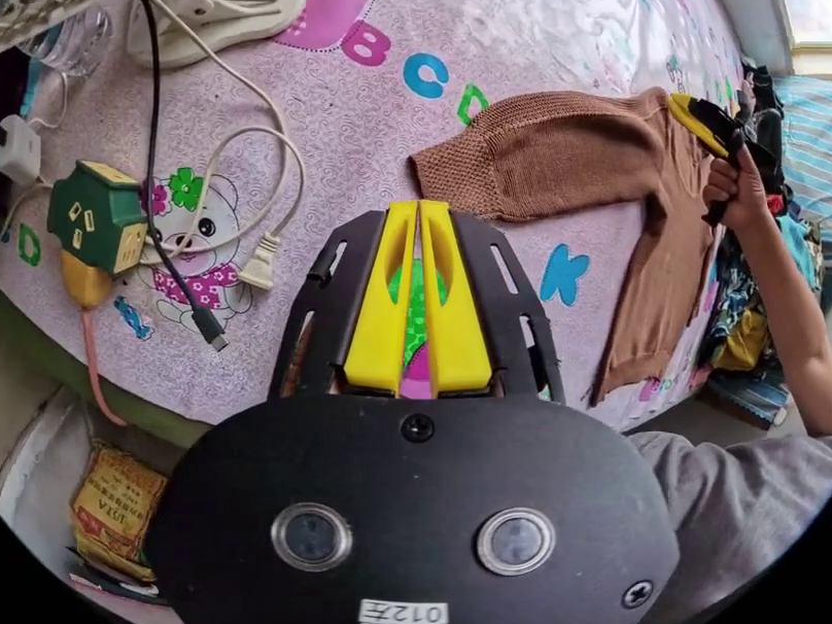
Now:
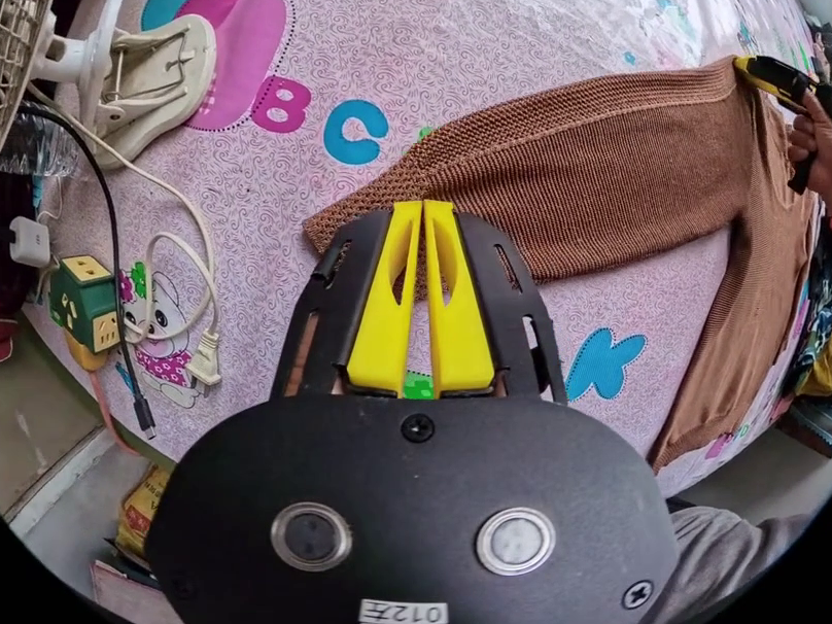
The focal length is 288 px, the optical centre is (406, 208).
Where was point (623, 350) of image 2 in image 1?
[576, 265]
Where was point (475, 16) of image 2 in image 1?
[500, 17]
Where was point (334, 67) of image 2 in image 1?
[408, 27]
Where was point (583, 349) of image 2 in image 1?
[551, 257]
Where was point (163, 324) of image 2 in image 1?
[207, 234]
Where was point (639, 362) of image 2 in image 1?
[586, 279]
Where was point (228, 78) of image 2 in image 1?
[320, 11]
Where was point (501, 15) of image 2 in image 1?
[516, 21]
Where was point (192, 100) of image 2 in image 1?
[285, 19]
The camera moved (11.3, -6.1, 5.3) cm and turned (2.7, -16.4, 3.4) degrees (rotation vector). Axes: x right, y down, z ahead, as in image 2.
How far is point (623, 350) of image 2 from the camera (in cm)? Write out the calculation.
Match in image 1: (576, 265)
Lens distortion: too large to triangulate
Depth ≈ 20.6 cm
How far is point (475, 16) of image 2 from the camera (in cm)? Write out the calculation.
Match in image 1: (500, 17)
Lens distortion: too large to triangulate
Depth ≈ 18.7 cm
